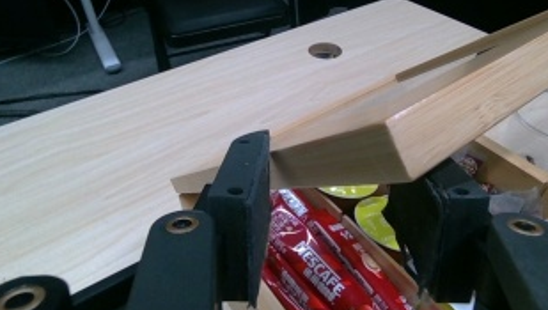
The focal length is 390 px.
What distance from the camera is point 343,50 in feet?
1.841

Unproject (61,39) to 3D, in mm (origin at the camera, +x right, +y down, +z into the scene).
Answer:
(-1049, -572, 1955)

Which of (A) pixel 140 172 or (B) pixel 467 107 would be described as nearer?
(B) pixel 467 107

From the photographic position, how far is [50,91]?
1.657m

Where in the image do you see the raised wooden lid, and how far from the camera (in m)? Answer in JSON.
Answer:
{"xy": [492, 93], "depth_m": 0.078}

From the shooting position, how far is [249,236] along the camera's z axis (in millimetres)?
77

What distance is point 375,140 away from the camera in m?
0.074

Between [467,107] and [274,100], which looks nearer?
[467,107]

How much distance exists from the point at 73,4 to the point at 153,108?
1831mm

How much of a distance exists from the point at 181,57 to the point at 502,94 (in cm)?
173.7

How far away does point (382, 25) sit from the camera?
620mm

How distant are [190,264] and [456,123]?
56 millimetres

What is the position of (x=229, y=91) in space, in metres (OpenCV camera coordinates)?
(-0.055, -0.081, 0.492)

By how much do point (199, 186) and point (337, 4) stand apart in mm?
1985

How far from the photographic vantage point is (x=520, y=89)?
0.082 meters

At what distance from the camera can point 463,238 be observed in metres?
0.072

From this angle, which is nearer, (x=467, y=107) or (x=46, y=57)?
(x=467, y=107)

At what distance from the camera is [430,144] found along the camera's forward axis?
73 mm
